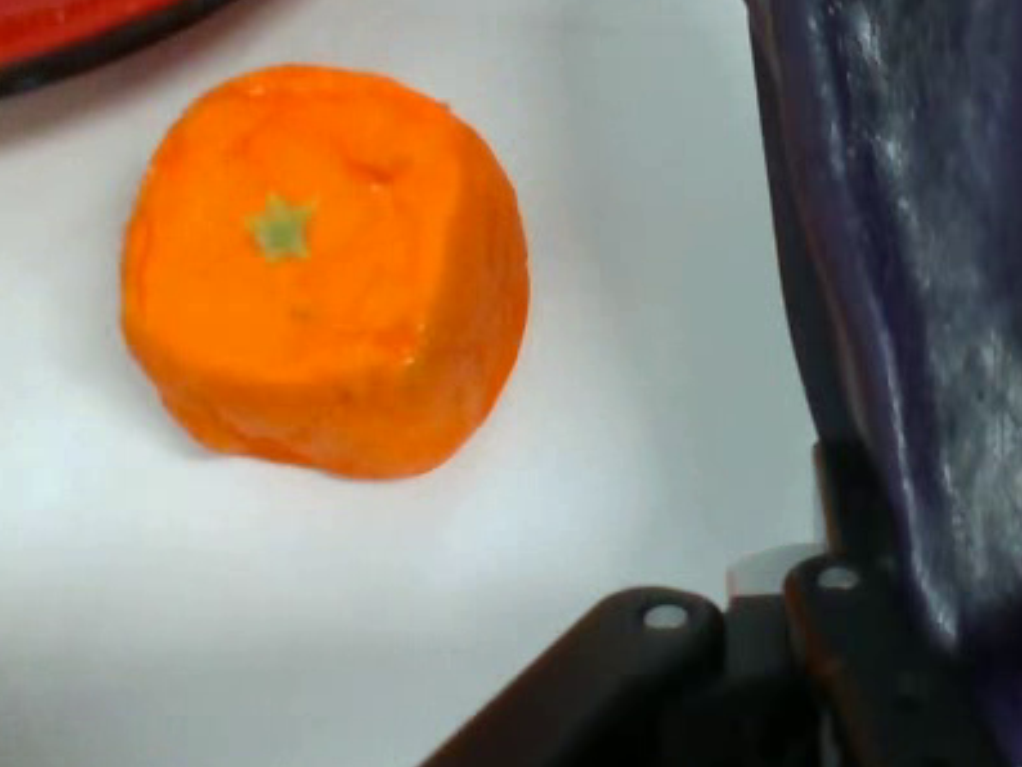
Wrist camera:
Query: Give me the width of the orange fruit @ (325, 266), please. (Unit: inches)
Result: Approx. 2.6 in
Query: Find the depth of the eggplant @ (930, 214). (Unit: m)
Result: Approx. 0.175 m
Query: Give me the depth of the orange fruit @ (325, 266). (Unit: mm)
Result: Approx. 224 mm
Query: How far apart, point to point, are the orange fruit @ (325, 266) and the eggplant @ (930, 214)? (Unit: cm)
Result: Approx. 9.4 cm
